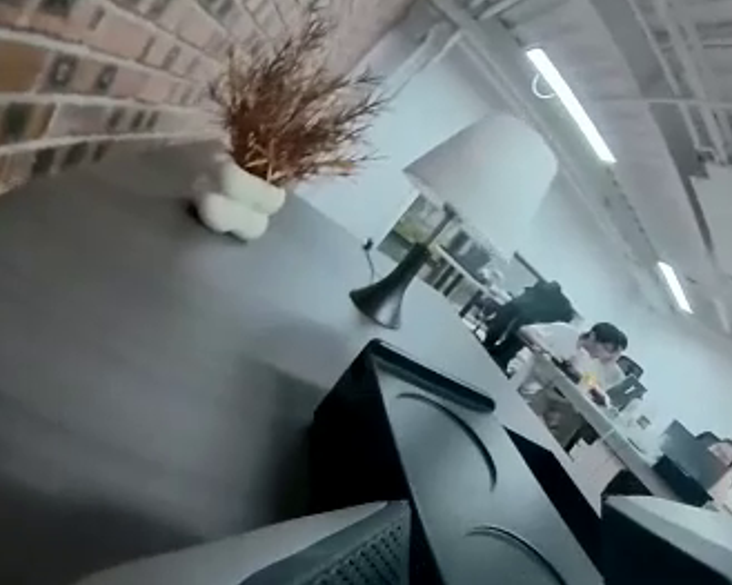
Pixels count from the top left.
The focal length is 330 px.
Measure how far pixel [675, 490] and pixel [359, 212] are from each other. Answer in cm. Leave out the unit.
361.7
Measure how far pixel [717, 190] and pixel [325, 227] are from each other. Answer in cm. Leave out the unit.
287.0
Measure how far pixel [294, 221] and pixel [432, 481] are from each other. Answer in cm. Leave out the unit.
62.2
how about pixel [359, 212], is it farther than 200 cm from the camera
yes
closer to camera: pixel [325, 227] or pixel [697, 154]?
pixel [325, 227]
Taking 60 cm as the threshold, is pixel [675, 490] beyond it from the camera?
yes
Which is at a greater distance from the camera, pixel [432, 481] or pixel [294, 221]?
pixel [294, 221]
